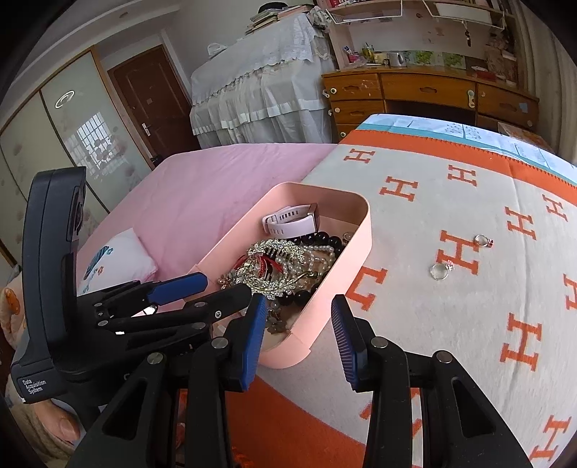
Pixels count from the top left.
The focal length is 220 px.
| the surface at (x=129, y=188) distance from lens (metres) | 1.901 |
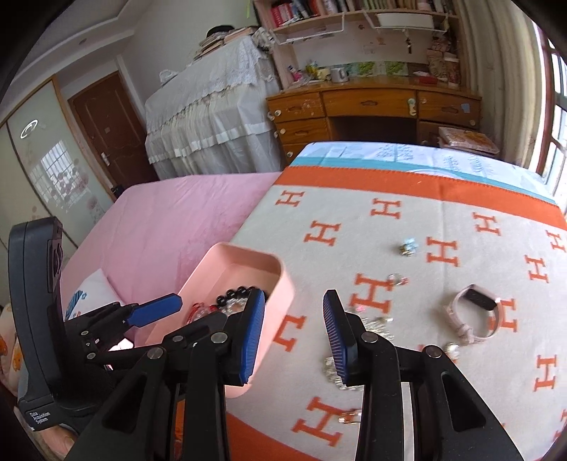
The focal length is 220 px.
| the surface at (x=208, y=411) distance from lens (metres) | 0.043 |
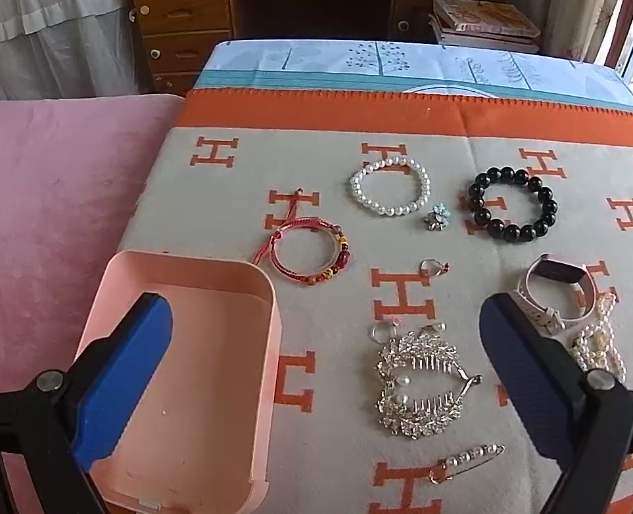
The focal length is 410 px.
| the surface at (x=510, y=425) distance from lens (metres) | 0.242 |
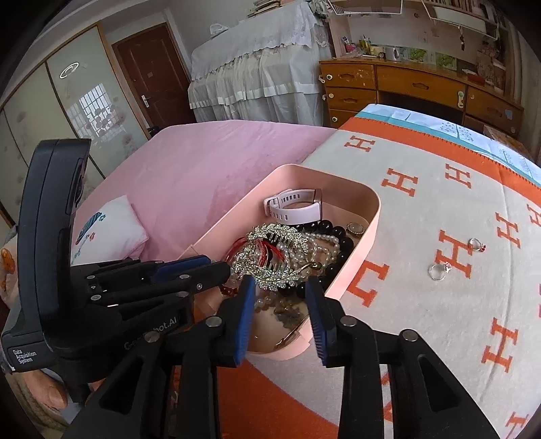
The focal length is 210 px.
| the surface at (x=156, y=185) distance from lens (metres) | 0.726 |
